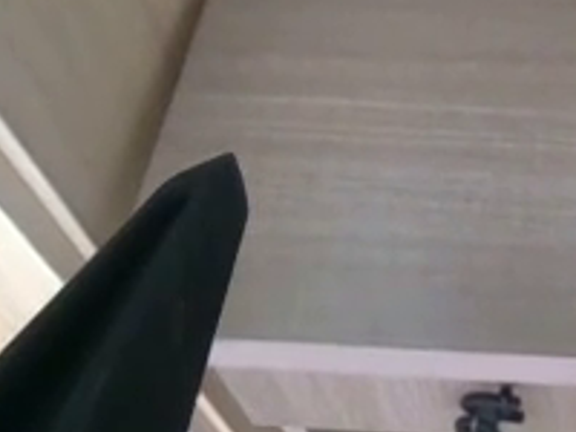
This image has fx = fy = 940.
Please determine how far apart the light wooden counter at pixel [551, 64] and the spot at pixel [548, 93] are. In metres, please. Number only.

0.019

How much distance separates the camera from the spot at pixel [335, 162]? In metres, please. Number only.

0.466

Give the depth of the spot at pixel [462, 254] relative to the camera. In metres, please. Number only.

0.424

How far would I have to move to get from the spot at pixel [312, 335] to the spot at pixel [462, 254] in a straight line? In metres, please. Number only.

0.074

